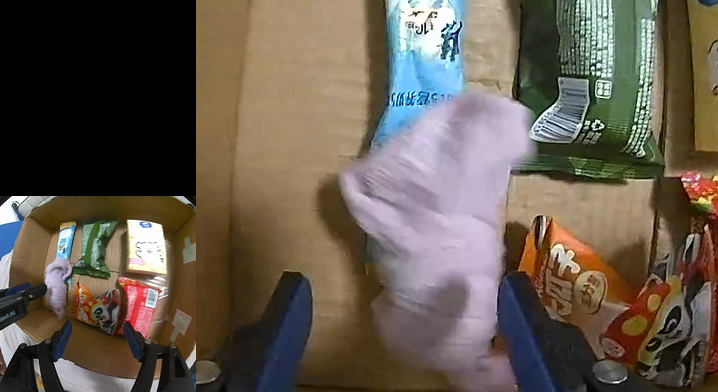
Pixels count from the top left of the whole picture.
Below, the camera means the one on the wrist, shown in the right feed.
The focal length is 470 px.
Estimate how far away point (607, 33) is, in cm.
15.4
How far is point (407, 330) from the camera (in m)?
0.161
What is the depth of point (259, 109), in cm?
18.4
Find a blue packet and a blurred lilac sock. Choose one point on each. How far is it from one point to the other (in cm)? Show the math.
Blue packet: at (422, 8), depth ≈ 16.6 cm
Blurred lilac sock: at (437, 244), depth ≈ 15.1 cm
Offset across the image ≈ 8.3 cm
Depth offset = 16.6 − 15.1 = 1.5 cm
Straight-line distance = √(offset across the image² + depth offset²) = √(8.3² + 1.5²) = 8.4 cm
